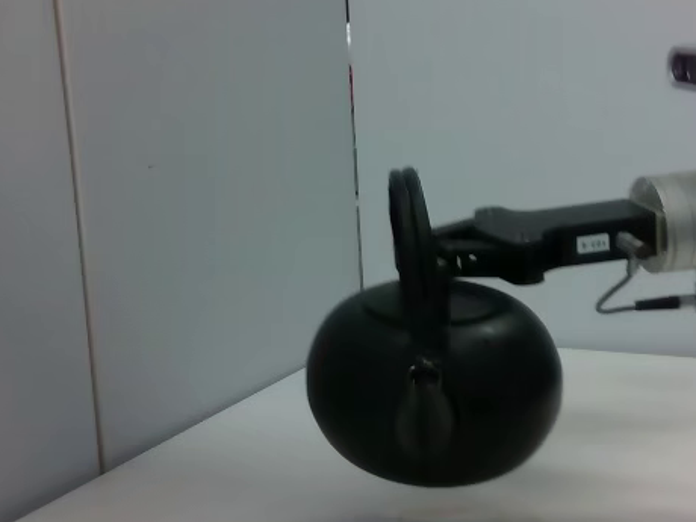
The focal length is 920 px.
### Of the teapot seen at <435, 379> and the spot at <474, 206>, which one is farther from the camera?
The spot at <474, 206>

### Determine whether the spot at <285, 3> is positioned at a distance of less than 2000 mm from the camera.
Yes

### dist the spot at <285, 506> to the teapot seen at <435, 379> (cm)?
20.0 cm

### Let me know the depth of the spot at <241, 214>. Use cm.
77.9 cm

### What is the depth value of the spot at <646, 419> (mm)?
688 mm

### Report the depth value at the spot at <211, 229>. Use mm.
743 mm

